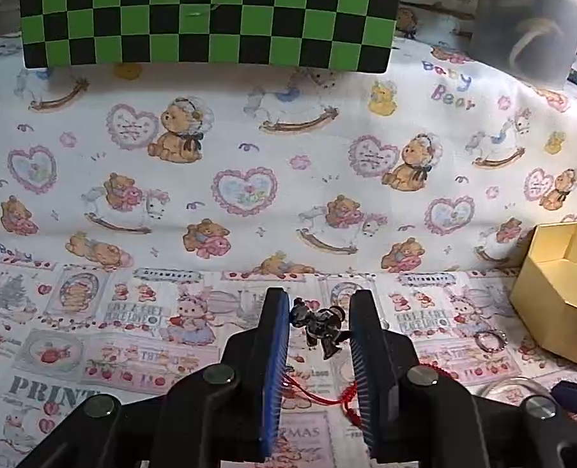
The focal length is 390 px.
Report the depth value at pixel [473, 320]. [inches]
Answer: About 9.1 inches from the camera.
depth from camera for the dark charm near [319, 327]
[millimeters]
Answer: Close to 135 millimeters.
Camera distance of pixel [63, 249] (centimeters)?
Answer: Around 23.4 centimeters.
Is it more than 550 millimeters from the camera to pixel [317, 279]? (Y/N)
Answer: N
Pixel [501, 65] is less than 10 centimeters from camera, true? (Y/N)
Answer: N
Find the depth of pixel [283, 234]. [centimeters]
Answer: The camera is 24.1 centimeters from pixel [283, 234].
